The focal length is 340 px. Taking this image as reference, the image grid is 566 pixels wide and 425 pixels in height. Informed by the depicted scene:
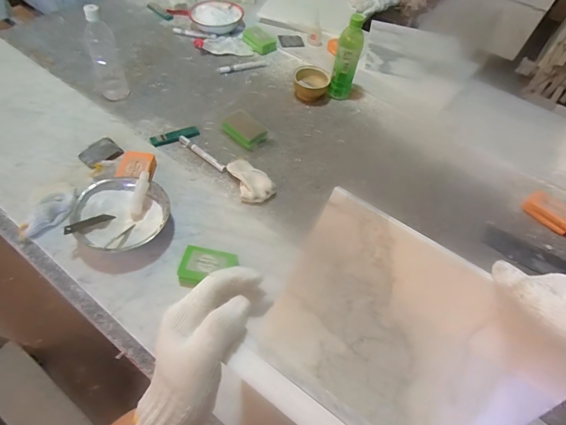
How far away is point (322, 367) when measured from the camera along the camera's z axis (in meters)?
0.491

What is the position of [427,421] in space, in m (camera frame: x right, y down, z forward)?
(0.187, 0.270, 0.439)

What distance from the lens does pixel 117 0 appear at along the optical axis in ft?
3.666

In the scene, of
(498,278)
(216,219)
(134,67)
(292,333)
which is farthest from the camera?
(134,67)

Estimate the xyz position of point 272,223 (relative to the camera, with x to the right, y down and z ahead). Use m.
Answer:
(-0.021, 0.022, 0.696)

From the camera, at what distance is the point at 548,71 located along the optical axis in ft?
6.993

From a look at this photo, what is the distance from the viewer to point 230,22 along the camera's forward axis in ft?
3.442

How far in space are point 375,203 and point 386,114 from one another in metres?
0.313

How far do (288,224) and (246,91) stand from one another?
42.7 centimetres

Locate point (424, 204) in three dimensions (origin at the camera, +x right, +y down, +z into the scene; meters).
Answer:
(0.320, -0.017, 0.782)

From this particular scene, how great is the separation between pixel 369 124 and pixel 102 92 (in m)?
0.675

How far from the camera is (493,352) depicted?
0.363 meters

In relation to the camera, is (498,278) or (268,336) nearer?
(498,278)

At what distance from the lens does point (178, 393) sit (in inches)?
9.45

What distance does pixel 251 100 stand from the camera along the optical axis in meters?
0.911

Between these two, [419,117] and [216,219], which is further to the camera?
[419,117]

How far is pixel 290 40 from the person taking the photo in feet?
3.578

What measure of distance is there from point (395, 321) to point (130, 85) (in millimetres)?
833

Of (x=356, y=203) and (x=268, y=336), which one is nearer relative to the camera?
(x=356, y=203)

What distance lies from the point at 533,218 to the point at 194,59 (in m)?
0.943

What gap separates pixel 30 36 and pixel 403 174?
1.038m

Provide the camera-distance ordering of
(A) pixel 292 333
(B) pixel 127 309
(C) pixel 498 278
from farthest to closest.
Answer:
(B) pixel 127 309, (A) pixel 292 333, (C) pixel 498 278

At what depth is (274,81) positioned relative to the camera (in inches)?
37.93
